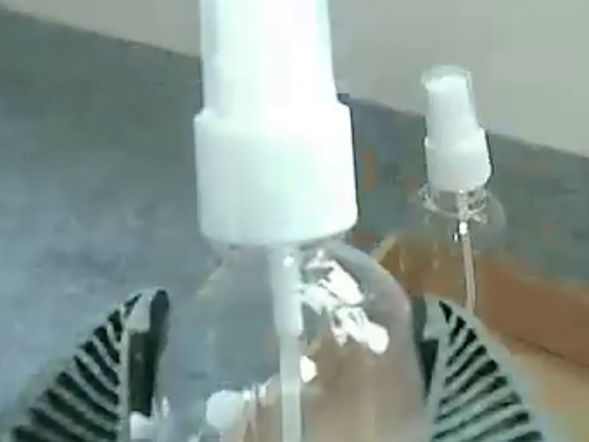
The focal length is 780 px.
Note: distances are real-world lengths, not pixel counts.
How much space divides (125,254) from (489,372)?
0.338m

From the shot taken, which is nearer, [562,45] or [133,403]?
[133,403]

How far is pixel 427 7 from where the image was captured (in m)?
0.455

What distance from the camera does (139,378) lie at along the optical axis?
0.349ft

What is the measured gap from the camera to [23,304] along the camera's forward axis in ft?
1.302

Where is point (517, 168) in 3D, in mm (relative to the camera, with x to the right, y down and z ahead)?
(131, -31, 455)

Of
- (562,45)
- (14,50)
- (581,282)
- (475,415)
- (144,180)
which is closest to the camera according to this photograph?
(475,415)

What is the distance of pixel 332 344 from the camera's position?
0.108 m

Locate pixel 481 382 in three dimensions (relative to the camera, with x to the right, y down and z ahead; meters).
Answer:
(0.024, 0.021, 0.101)

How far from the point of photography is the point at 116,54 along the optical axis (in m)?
0.584

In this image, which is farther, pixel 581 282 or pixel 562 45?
pixel 562 45

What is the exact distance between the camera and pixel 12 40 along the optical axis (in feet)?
2.004

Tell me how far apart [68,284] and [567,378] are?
24.5 cm

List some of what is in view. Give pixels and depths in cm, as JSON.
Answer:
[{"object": "bottle", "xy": [275, 266], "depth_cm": 10.5}]

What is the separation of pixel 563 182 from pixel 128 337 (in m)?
0.381

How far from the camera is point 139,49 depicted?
59.0 centimetres

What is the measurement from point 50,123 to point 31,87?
5.4 cm

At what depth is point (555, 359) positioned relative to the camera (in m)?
0.349
